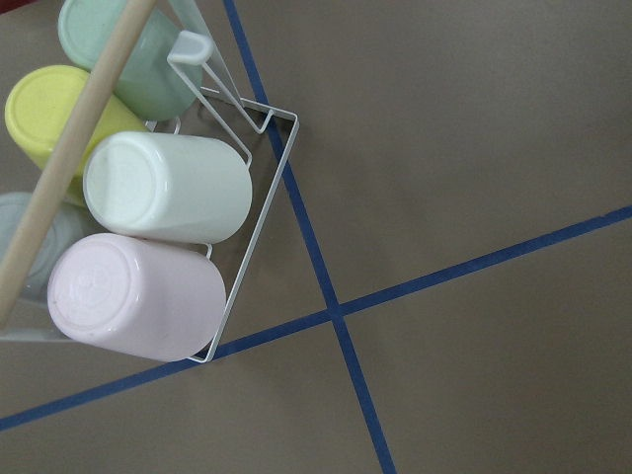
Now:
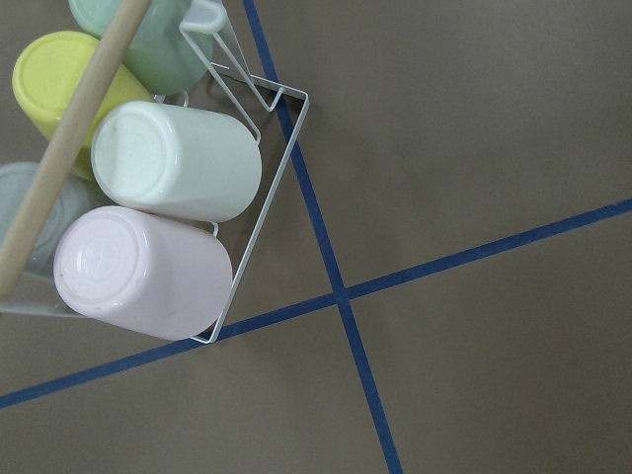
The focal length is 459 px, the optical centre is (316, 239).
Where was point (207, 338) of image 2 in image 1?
[203, 357]
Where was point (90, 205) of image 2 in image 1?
[83, 233]
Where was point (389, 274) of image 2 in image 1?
[382, 289]
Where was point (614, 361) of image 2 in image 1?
[607, 371]
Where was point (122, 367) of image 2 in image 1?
[120, 389]
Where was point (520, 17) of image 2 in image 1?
[503, 34]
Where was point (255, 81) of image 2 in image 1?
[245, 104]
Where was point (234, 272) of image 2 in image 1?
[228, 292]
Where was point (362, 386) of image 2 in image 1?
[358, 402]
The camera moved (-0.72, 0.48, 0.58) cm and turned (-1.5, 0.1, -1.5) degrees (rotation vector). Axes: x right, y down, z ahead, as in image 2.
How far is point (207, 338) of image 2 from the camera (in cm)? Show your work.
In image 1: (203, 357)
Lens distortion: small
Without the rotation = (203, 357) rotated by (1.5, -0.1, 1.5) degrees = (200, 341)
Disparity in x = 200 - 207 = -7 px, too small to triangulate
Depth ≈ 37.8 cm
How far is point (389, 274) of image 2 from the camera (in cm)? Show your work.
In image 1: (382, 289)
Lens distortion: small
Without the rotation = (382, 289) rotated by (1.5, -0.1, 1.5) degrees = (380, 279)
Disparity in x = 380 - 389 = -9 px, too small to triangulate
Depth ≈ 37.7 cm
